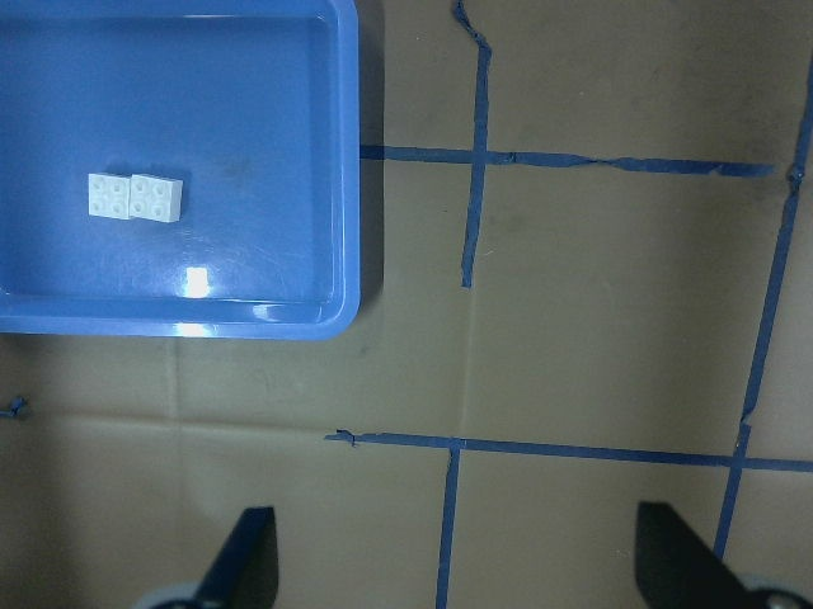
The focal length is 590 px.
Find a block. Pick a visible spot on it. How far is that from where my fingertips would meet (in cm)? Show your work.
Where the fingertips would meet: pixel (454, 520), depth ≈ 16.0 cm
Block: pixel (154, 196), depth ≈ 44.9 cm
Ahead = object depth − fingertip depth = 44.9 − 16.0 = 28.9 cm
Right of the fingertips ≈ -21.0 cm
Down from the fingertips ≈ -14.0 cm
Straight-line distance = √(ahead² + right² + down²) = √(28.9² + (-21.0)² + (-14.0)²) = 38.4 cm
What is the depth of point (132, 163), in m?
0.464
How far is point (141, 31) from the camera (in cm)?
43.9
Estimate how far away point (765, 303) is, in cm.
46.2
